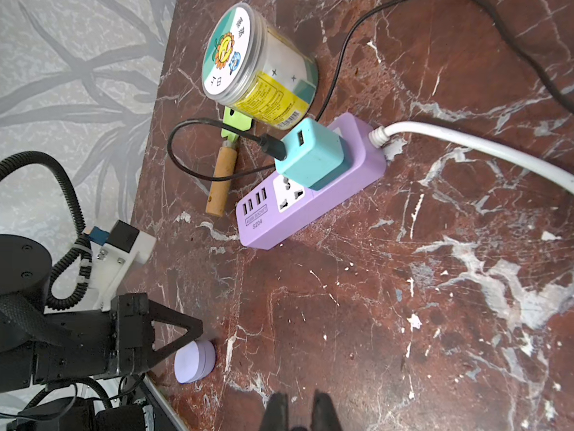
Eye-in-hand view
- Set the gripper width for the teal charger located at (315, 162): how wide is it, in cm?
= 5.1
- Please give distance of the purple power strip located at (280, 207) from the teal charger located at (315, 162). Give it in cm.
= 7.9
